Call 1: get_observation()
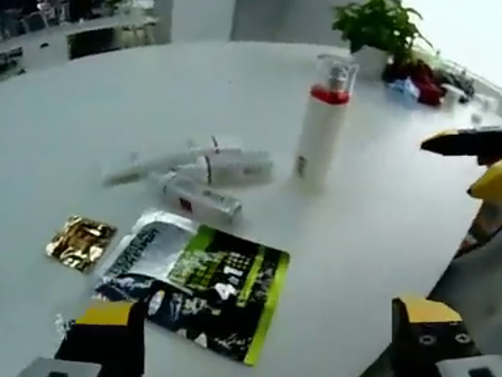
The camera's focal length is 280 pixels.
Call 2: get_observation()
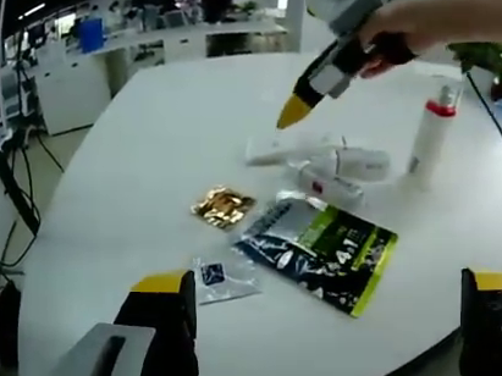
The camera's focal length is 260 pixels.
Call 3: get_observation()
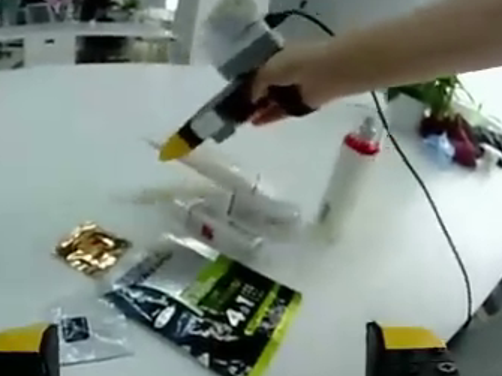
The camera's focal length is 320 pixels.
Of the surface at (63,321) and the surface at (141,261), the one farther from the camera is the surface at (141,261).
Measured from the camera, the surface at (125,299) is 25 cm away.
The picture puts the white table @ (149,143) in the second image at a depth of 47 cm.
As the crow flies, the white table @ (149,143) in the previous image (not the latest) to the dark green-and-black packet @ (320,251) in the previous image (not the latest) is 37 cm.
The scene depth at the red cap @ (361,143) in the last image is 34 cm.
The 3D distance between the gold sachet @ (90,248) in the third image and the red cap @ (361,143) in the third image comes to 31 cm.
